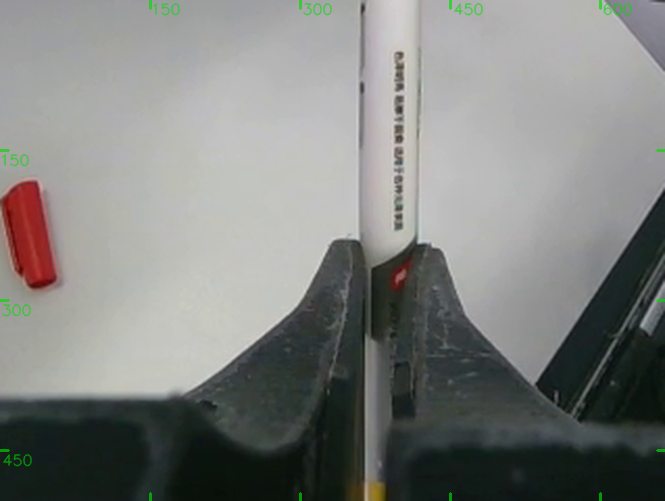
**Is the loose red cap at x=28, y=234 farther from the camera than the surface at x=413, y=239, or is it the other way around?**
The loose red cap at x=28, y=234.

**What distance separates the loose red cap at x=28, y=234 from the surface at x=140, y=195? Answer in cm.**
5.3 centimeters.

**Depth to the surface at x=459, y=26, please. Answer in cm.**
51.7 centimeters.

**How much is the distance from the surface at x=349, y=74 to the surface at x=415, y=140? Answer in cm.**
33.2 centimeters.

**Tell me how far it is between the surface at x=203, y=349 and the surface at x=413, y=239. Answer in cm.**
23.0 centimeters.

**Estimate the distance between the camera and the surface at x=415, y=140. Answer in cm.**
13.2 centimeters.

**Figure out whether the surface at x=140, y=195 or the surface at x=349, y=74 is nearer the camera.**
The surface at x=140, y=195.

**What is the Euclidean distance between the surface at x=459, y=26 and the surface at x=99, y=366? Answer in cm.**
31.7 centimeters.

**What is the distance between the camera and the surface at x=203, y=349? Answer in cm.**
35.3 centimeters.

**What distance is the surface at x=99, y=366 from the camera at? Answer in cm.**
33.0 centimeters.

